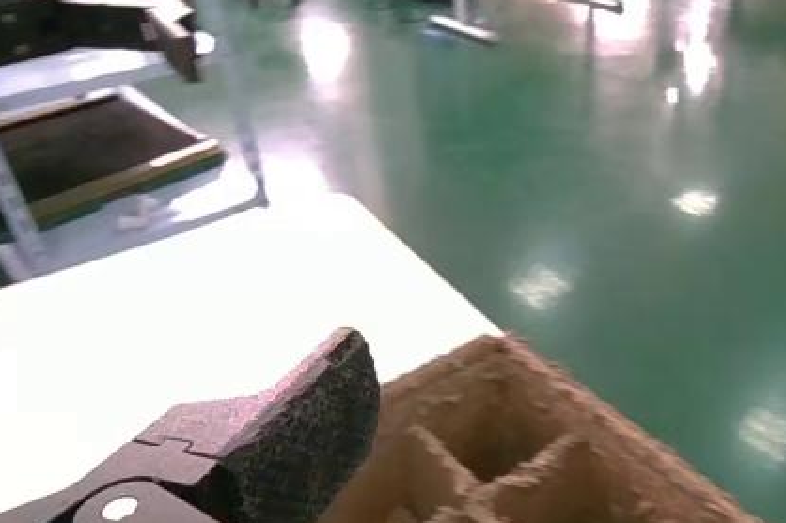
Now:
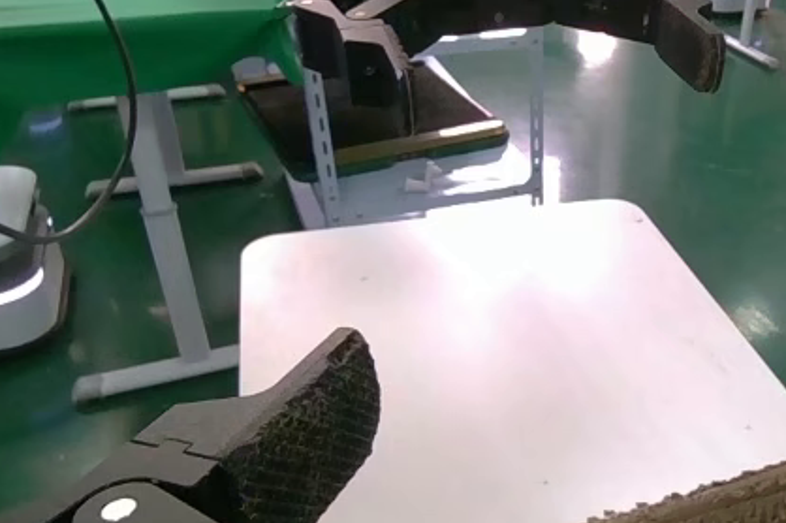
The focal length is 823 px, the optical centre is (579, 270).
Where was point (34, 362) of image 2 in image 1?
out of view
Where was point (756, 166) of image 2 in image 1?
[493, 138]
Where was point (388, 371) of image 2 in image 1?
[103, 405]
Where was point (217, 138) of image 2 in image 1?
out of view
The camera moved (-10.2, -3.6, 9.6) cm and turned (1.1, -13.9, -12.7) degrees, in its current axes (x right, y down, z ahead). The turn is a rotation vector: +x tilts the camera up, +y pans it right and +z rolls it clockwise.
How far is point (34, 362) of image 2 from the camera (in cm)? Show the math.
In image 1: out of view, so can't triangulate
Depth ≈ 174.0 cm
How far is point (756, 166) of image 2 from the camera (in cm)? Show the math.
In image 1: (493, 138)
Lens distortion: small
Without the rotation = (493, 138) rotated by (-1.1, 13.9, 12.7) degrees = (722, 160)
Parallax in x = 722 − 756 = -34 px
Pixels from centre = 722 − 579 = 143 px
Depth = (focal length × move right − pixels from centre × move ahead) ÷ parallax = (823 × (-10.2) − 143 × 9.6) ÷ (-34) = (-8394.6 − 1372.8) ÷ (-34) = -9767.4 ÷ (-34) = 287.3 cm
